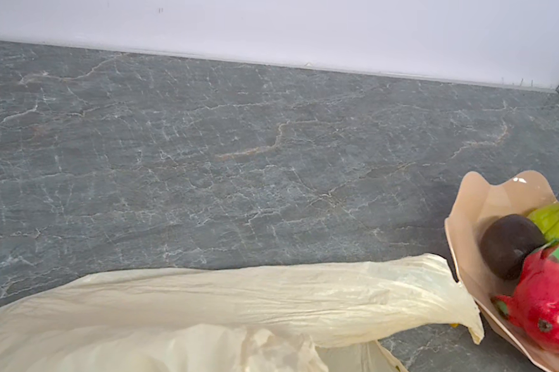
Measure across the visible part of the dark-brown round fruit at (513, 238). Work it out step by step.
True size ≈ 6.1 cm
Endpoints: (490, 269), (528, 219)
Size in the image = √((528 − 490)² + (269 − 219)²) = 63 px
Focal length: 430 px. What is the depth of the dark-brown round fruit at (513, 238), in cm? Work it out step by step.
Distance = focal length × true size ÷ size in the image = 430 × 6.1 ÷ 63 = 41.6 cm
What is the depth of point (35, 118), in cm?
46.0
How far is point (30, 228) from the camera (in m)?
0.38
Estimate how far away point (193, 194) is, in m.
0.45
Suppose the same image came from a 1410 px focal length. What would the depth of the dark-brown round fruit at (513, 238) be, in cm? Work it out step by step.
Distance = focal length × true size ÷ size in the image = 1410 × 6.1 ÷ 63 = 136.5 cm
